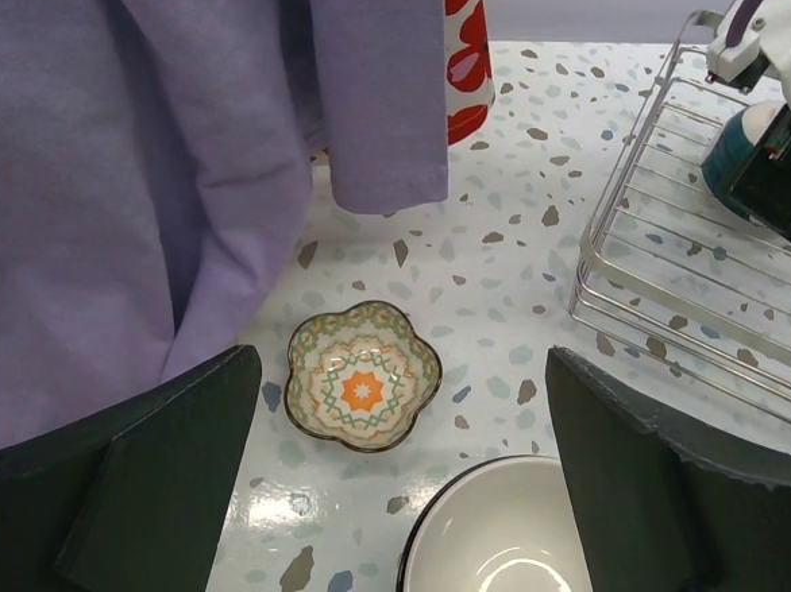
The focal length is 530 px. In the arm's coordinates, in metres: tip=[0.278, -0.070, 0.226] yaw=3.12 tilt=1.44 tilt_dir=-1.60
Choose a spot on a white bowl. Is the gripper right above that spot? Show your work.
White bowl: at (498, 531)
Where the gripper would land: (393, 505)
Error right in the picture ≈ 0.052 m
Error up in the picture ≈ -0.025 m
Picture right, in the arm's axes = (cos(yaw), sin(yaw)) = (cos(3.12), sin(3.12)) = (-1.000, 0.022)
Picture up, in the arm's axes = (-sin(yaw), cos(yaw)) = (-0.022, -1.000)
Move = error right × picture right + error up × picture up = 0.052 × (-1.000, 0.022) + (-0.025) × (-0.022, -1.000) = (-0.051, 0.026) m
New position = tip + move = (0.278, -0.070) + (-0.051, 0.026) = (0.227, -0.044) m
Distance to move = √((-0.051)² + 0.026²) = 0.057 m
Lined up (within 0.02 m)? 0.057 ≥ 0.02, so no
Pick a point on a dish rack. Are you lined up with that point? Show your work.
Dish rack: at (687, 287)
Where the gripper would land: (393, 505)
Error right in the picture ≈ 0.235 m
Error up in the picture ≈ 0.165 m
Picture right, in the arm's axes = (cos(yaw), sin(yaw)) = (cos(3.12), sin(3.12)) = (-1.000, 0.022)
Picture up, in the arm's axes = (-sin(yaw), cos(yaw)) = (-0.022, -1.000)
Move = error right × picture right + error up × picture up = 0.235 × (-1.000, 0.022) + 0.165 × (-0.022, -1.000) = (-0.239, -0.160) m
New position = tip + move = (0.278, -0.070) + (-0.239, -0.160) = (0.039, -0.230) m
Distance to move = √((-0.239)² + (-0.160)²) = 0.288 m
Lined up (within 0.02 m)? 0.288 ≥ 0.02, so no
